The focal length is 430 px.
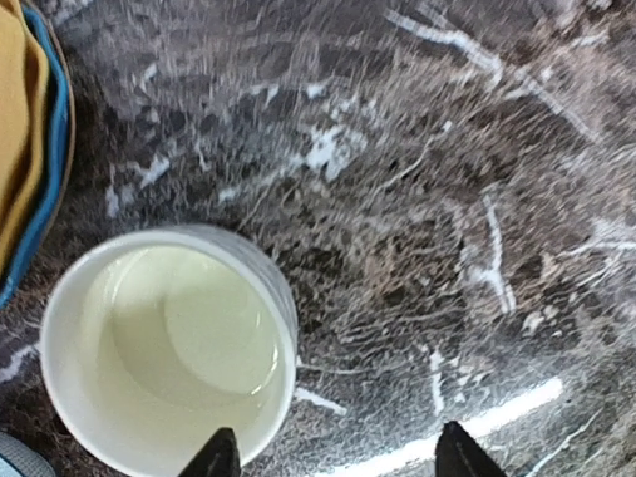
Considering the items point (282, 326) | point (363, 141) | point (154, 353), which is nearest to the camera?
point (282, 326)

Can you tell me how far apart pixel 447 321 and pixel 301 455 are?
0.11 meters

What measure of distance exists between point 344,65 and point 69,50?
0.537 ft

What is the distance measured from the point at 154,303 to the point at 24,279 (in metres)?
0.08

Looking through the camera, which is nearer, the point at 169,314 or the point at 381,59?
the point at 169,314

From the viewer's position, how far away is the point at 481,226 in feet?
0.77

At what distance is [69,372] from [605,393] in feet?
1.04

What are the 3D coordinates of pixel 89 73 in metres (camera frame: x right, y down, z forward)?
(-0.131, -0.092, 0.210)

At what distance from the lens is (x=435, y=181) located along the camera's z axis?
23.1 cm

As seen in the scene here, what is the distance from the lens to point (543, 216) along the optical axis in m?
0.24

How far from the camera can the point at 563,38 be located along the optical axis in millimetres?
245

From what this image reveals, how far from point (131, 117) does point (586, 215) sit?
0.928 ft

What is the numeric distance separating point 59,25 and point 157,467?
0.24 meters

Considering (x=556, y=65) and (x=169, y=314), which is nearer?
(x=169, y=314)

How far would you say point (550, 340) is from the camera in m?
0.24

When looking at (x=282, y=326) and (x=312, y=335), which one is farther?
(x=312, y=335)

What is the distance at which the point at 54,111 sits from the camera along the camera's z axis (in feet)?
0.53

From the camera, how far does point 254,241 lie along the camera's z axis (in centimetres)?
22.0

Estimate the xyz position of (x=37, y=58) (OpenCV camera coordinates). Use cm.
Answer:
(-12.8, -7.9, 15.4)

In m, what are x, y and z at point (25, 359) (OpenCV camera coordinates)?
(-0.169, 0.072, 0.203)

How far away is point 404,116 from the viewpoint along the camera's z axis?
23.0 cm

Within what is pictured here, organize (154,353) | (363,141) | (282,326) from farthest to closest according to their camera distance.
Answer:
1. (363,141)
2. (154,353)
3. (282,326)

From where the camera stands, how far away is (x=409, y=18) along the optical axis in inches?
9.11
